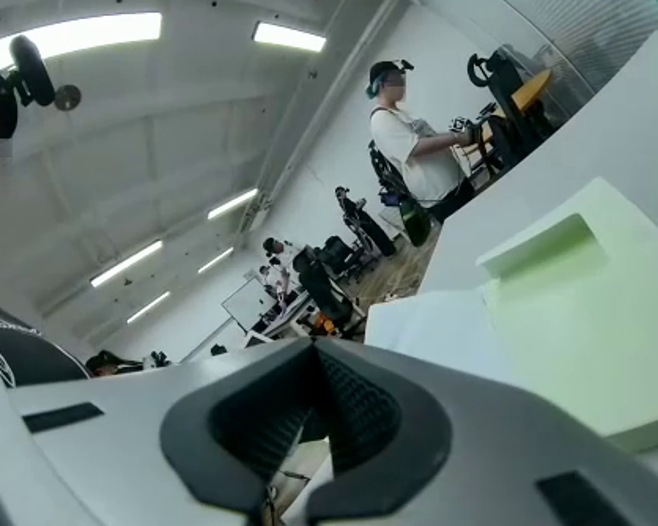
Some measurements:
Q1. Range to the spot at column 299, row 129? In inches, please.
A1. about 163.6in

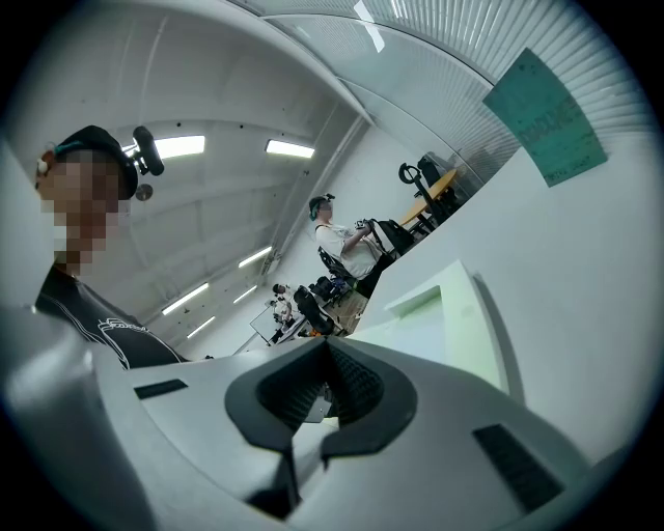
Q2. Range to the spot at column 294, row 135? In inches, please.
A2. about 121.5in

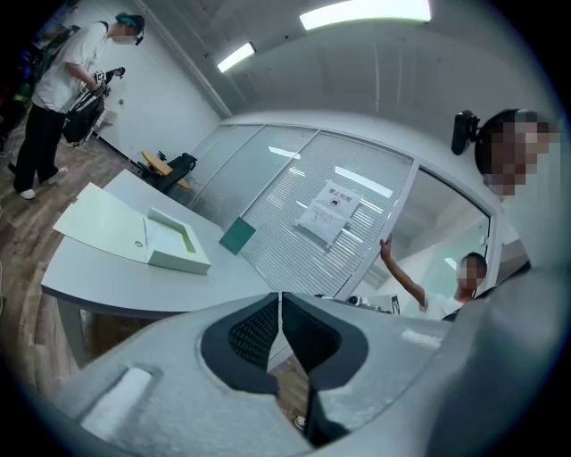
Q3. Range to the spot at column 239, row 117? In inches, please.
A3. about 106.8in

